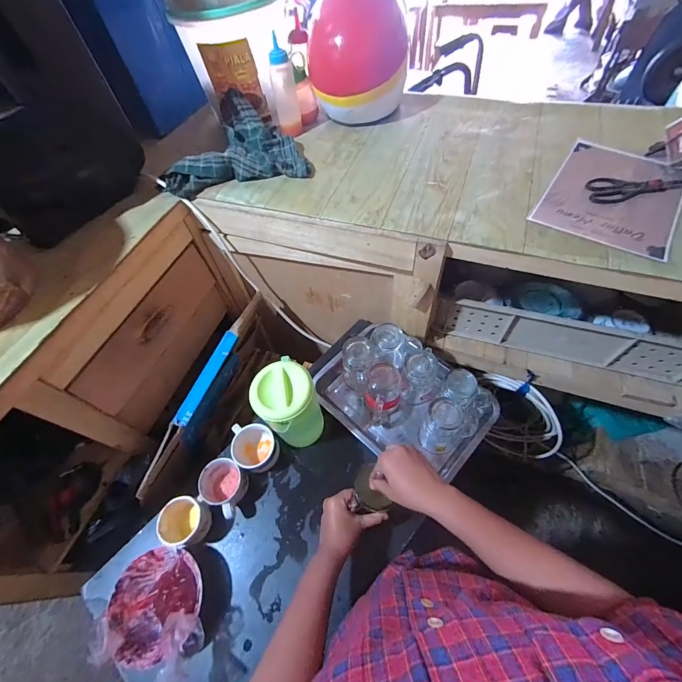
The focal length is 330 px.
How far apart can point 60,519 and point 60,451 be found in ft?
0.45

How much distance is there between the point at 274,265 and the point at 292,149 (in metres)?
0.27

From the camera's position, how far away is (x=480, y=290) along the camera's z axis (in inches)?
32.75

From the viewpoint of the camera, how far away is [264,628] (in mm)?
560

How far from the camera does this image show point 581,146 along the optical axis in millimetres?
697

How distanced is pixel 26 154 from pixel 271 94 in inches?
20.46

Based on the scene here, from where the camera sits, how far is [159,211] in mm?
703

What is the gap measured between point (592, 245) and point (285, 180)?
0.61 m

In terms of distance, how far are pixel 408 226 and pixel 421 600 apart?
55.6cm

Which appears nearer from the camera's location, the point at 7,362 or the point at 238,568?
the point at 7,362

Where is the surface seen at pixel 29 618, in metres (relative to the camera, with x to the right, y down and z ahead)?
(-1.182, 1.054, 1.247)

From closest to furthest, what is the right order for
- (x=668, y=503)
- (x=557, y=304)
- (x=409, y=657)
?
1. (x=409, y=657)
2. (x=557, y=304)
3. (x=668, y=503)

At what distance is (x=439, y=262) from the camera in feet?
2.01

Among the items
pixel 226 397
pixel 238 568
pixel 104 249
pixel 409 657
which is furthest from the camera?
pixel 226 397

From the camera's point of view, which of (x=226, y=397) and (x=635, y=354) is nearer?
(x=635, y=354)

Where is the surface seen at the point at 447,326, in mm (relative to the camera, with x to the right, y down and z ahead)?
(277, -39, 851)

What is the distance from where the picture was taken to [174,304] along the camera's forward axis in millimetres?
779

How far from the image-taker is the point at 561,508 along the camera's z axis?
1.27 m

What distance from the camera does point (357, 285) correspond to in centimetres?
79.5

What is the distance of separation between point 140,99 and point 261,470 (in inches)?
37.06

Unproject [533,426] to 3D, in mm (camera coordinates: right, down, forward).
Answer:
(597, 266, 1020)

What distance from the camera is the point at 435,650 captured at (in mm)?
241

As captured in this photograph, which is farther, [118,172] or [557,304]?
[557,304]
